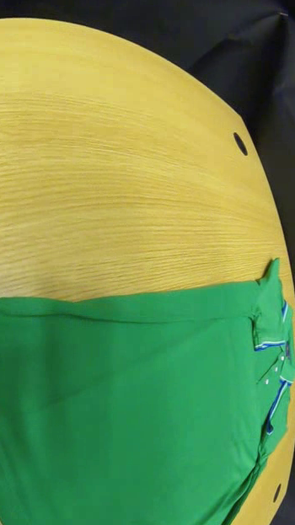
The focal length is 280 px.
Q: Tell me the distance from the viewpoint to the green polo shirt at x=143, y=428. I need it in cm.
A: 16.9cm
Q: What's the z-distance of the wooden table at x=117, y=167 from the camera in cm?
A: 21.8cm
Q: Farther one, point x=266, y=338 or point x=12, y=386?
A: point x=266, y=338
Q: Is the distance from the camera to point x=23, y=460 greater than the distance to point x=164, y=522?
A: nope
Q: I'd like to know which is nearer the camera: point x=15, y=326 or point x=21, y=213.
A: point x=15, y=326
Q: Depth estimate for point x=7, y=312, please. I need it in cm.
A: 12.6cm
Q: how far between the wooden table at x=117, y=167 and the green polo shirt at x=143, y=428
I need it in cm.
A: 20.8cm
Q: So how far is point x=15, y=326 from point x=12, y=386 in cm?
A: 3.4cm
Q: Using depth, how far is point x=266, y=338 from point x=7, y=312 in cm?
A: 37.3cm
